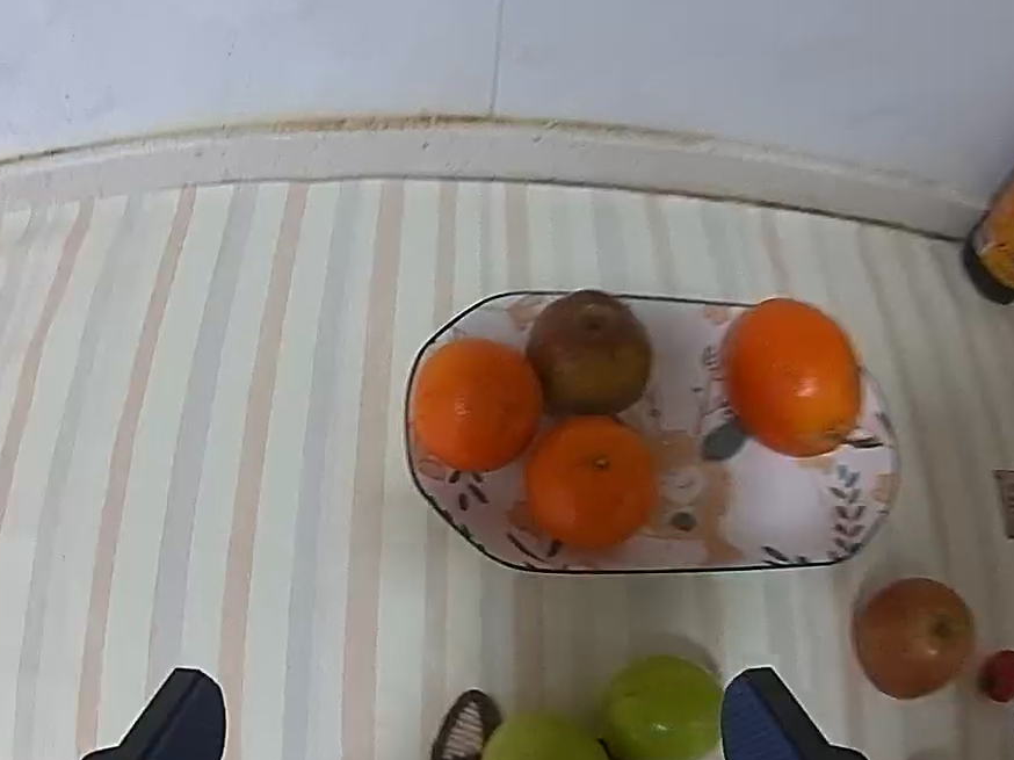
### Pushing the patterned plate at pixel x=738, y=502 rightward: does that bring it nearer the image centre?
no

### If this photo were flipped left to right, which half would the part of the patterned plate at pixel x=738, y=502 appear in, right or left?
left

